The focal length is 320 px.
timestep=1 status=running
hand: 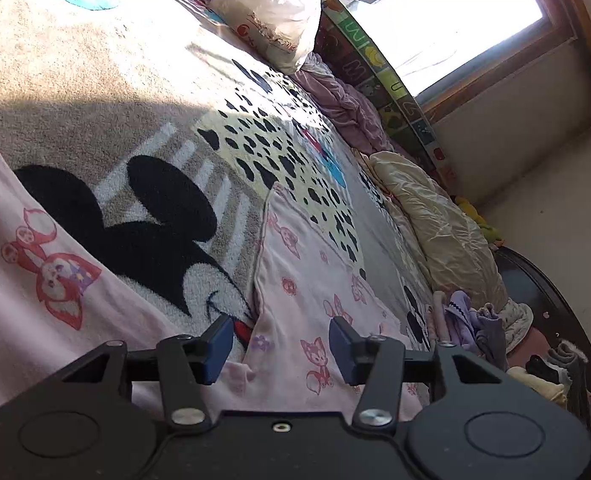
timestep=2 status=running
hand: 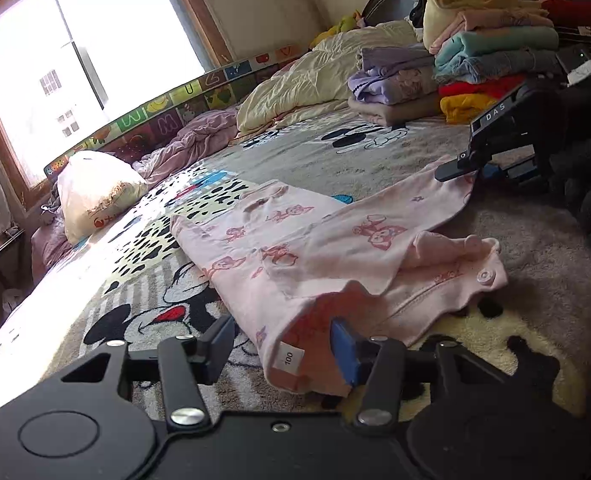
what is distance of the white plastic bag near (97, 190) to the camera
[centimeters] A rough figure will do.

100 cm

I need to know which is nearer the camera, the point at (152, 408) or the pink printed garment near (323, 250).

the point at (152, 408)

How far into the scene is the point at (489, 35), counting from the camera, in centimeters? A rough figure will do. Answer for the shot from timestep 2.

32 cm

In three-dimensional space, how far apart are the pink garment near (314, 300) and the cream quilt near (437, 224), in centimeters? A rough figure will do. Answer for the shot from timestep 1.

89 cm

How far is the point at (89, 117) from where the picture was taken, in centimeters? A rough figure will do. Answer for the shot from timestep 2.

146 cm

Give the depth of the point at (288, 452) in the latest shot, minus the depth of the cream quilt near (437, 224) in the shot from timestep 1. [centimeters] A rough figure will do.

-97 cm

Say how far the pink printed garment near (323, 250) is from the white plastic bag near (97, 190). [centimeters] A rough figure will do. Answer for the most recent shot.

108 cm

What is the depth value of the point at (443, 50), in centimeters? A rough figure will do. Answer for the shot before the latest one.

144 cm

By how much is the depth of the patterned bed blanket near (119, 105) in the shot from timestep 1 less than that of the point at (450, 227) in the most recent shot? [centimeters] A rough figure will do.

4 cm

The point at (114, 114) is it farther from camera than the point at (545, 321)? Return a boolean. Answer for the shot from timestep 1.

false

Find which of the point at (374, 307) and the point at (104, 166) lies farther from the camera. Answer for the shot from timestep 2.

the point at (104, 166)

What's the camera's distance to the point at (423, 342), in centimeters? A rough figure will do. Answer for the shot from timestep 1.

55 cm

